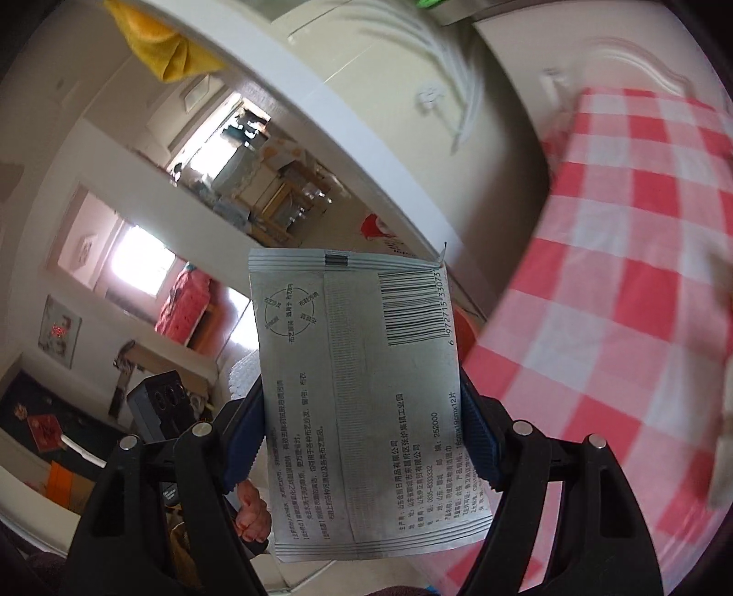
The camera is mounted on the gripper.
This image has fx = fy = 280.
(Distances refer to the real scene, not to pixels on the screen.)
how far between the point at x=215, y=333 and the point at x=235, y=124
144.7in.
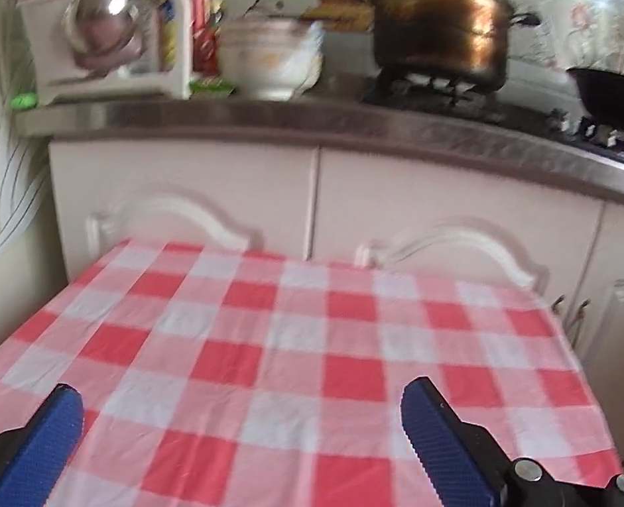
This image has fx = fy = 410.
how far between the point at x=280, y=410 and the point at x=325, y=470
2.5in.
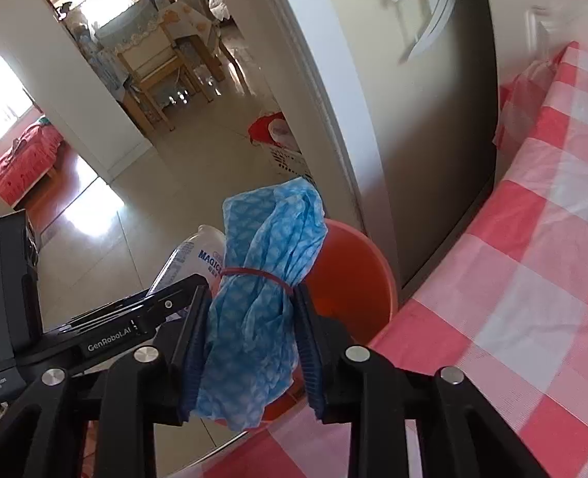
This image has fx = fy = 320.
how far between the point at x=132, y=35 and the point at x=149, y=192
39.4in.
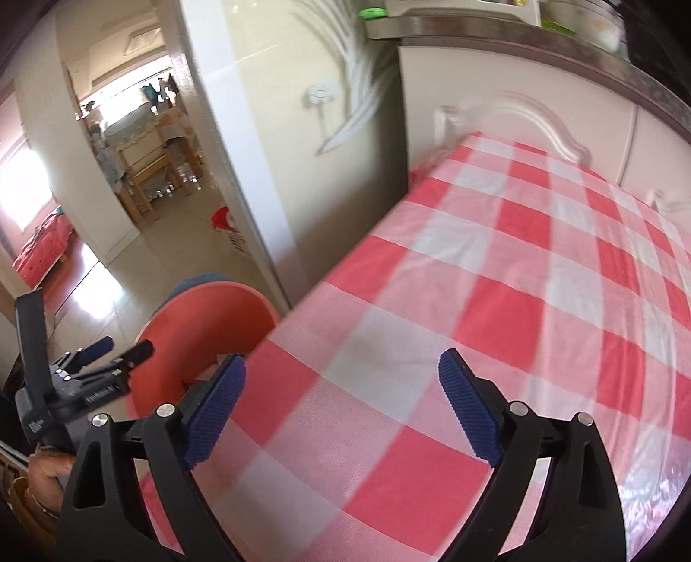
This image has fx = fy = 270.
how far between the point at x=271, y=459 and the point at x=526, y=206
11.4in.
